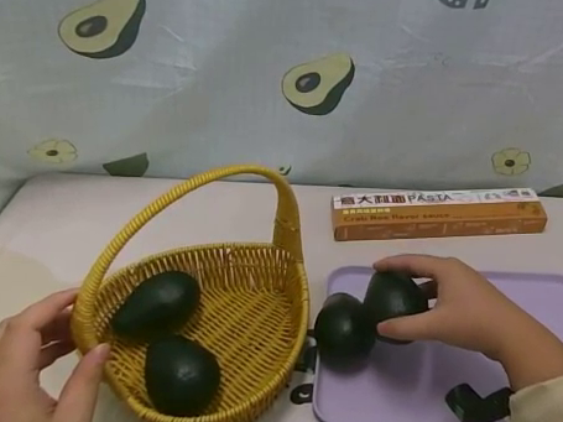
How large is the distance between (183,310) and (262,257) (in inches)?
4.13

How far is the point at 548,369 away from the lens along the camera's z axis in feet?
1.525

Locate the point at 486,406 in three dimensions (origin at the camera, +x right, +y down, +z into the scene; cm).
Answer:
(17.0, 18.0, 48.1)

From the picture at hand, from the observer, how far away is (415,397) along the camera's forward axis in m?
0.569

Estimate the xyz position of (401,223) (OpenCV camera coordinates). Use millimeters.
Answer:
(148, 18, 724)

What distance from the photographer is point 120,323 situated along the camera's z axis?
24.62 inches

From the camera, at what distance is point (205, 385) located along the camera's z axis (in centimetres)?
55.5

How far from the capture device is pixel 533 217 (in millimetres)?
725

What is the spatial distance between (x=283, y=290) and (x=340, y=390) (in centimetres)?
14.7

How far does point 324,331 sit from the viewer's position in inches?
23.30

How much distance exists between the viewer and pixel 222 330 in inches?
25.30

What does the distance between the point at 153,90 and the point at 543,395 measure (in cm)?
55.6

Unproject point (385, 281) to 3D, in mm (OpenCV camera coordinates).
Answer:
(102, 77, 577)

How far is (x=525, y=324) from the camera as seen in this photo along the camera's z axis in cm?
47.3

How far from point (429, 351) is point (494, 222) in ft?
0.734

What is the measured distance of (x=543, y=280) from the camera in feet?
2.236

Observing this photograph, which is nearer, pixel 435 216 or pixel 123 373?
pixel 123 373

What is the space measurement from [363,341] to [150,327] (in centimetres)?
21.3

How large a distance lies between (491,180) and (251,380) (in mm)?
450
